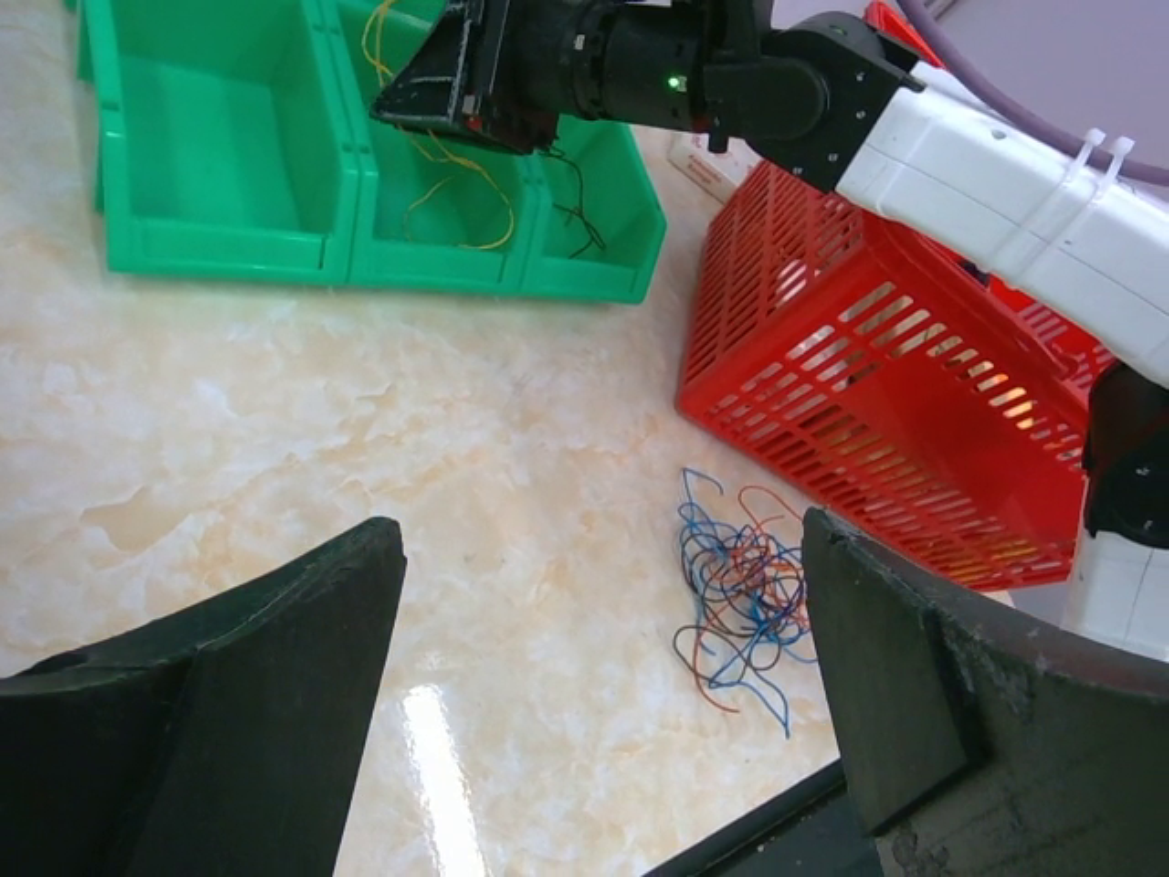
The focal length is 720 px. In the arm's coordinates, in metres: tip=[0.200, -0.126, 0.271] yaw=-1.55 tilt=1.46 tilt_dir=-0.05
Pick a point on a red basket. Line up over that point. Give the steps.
Red basket: pixel (857, 404)
Spot straight below the gripper: (300, 730)
Error right in the image ~ 0.305 m
Error up in the image ~ 0.233 m
Image right, in the arm's axes = (cos(yaw), sin(yaw)) = (cos(-1.55), sin(-1.55)) = (0.021, -1.000)
Image up, in the arm's axes = (-sin(yaw), cos(yaw)) = (1.000, 0.021)
Move = error right * image right + error up * image up = 0.305 * (0.021, -1.000) + 0.233 * (1.000, 0.021) = (0.239, -0.300) m
New position = tip + move = (0.200, -0.126) + (0.239, -0.300) = (0.439, -0.426) m
Length of the move = sqrt(0.239**2 + (-0.300)**2) = 0.384 m
Already lined up (within 0.02 m)? 0.384 >= 0.02, so no
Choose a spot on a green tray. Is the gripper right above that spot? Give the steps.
Green tray: pixel (221, 240)
Spot straight below the gripper: (300, 730)
Error right in the image ~ -0.103 m
Error up in the image ~ 0.226 m
Image right, in the arm's axes = (cos(yaw), sin(yaw)) = (cos(-1.55), sin(-1.55)) = (0.021, -1.000)
Image up, in the arm's axes = (-sin(yaw), cos(yaw)) = (1.000, 0.021)
Move = error right * image right + error up * image up = -0.103 * (0.021, -1.000) + 0.226 * (1.000, 0.021) = (0.224, 0.108) m
New position = tip + move = (0.200, -0.126) + (0.224, 0.108) = (0.424, -0.018) m
Length of the move = sqrt(0.224**2 + 0.108**2) = 0.249 m
Lined up (within 0.02 m)? 0.249 >= 0.02, so no
